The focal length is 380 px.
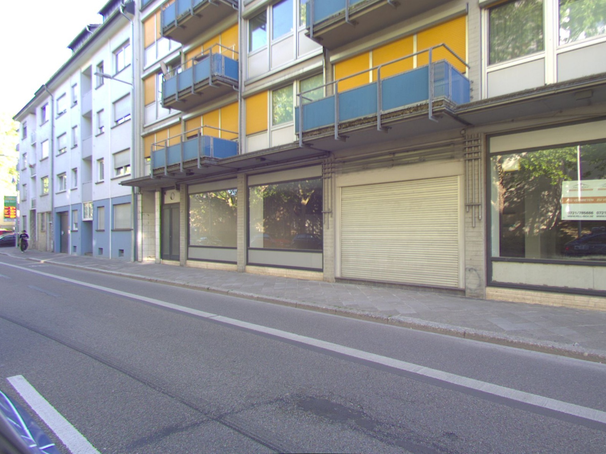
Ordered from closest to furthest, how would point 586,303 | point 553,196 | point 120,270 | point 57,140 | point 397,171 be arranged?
point 586,303
point 397,171
point 553,196
point 120,270
point 57,140

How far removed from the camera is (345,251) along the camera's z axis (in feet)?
33.3

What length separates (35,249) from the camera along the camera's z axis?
35.1 metres

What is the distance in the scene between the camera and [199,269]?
15090 millimetres

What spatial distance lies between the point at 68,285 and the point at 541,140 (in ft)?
43.3

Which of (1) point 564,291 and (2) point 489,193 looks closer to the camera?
(1) point 564,291

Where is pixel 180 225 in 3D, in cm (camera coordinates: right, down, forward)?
(-514, -5, 1612)

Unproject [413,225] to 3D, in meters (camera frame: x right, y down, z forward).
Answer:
(2.62, -0.03, 8.85)

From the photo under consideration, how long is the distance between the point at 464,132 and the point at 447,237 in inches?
87.7

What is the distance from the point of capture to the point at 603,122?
20.9ft

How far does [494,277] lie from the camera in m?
7.59

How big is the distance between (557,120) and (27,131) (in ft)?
139

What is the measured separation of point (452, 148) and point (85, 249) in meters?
24.7

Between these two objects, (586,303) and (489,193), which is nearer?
(586,303)

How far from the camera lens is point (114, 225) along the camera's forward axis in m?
21.4

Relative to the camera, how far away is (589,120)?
6.54 metres

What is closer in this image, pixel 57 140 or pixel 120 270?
pixel 120 270

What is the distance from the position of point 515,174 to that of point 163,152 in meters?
12.3

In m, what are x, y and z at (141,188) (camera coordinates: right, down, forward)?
(-7.93, -1.81, 18.85)

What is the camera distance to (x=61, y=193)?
28.2 meters

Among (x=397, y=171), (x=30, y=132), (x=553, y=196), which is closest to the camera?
(x=397, y=171)

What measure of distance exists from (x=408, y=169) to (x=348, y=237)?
94.5 inches

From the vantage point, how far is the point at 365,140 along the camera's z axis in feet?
30.4
